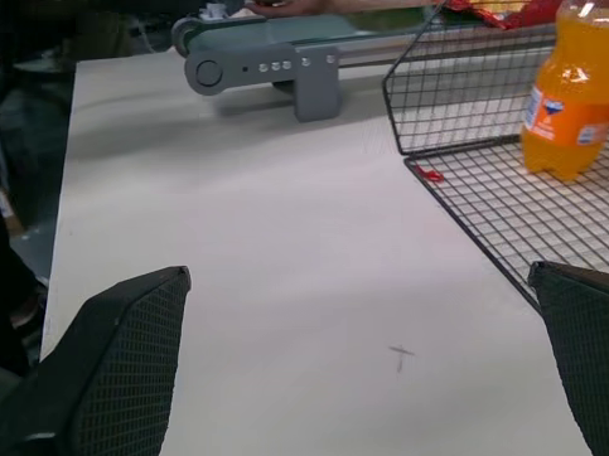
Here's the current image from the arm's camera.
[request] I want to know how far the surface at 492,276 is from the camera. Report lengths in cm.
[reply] From the lens, the surface at 492,276 is about 30.7 cm away.
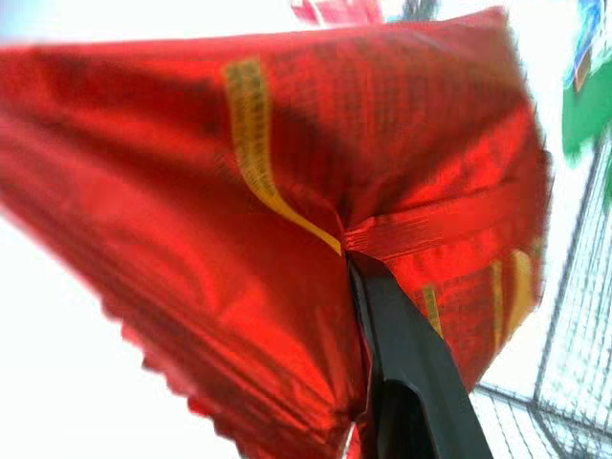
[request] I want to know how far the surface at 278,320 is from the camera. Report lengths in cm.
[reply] From the lens, the surface at 278,320 is about 7.1 cm away.
